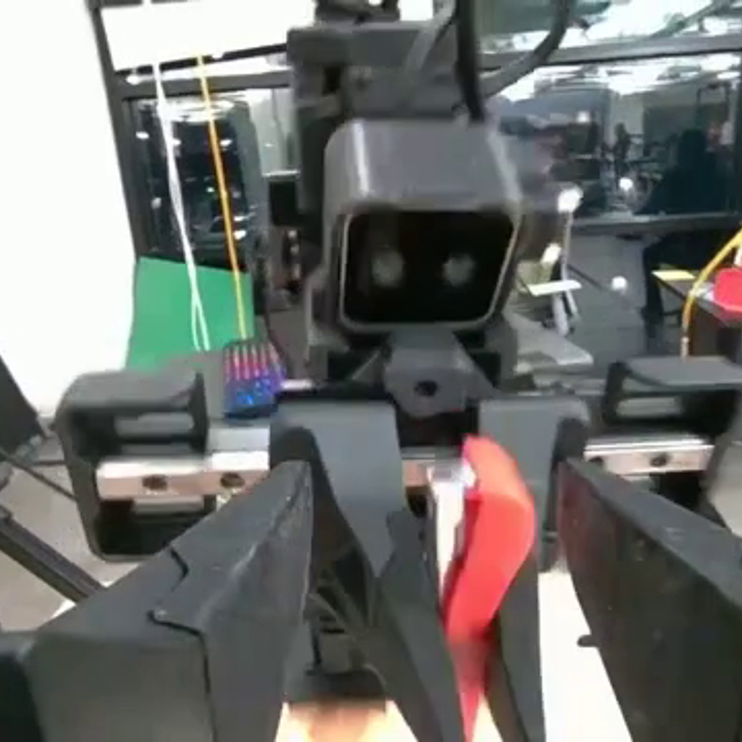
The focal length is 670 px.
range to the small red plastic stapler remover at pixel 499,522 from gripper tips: 0.021 m.
